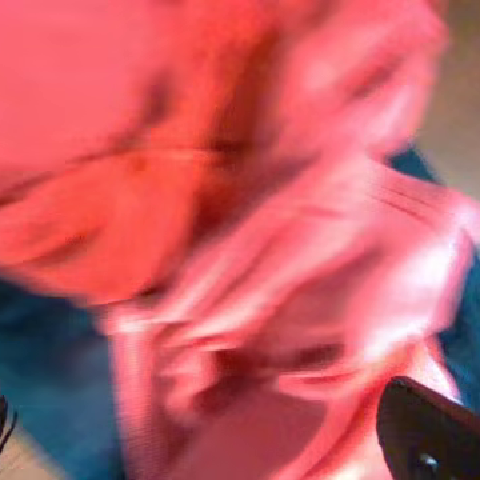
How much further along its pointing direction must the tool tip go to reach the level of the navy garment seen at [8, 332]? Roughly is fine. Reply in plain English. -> Along the gripper's pointing direction, the navy garment seen at [8, 332] lies ahead of the fingertips by 10 cm.
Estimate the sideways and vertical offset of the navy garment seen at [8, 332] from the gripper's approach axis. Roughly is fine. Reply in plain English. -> To center the navy garment seen at [8, 332] on the tool axis, the gripper moves 9 cm to the left and 5 cm down.
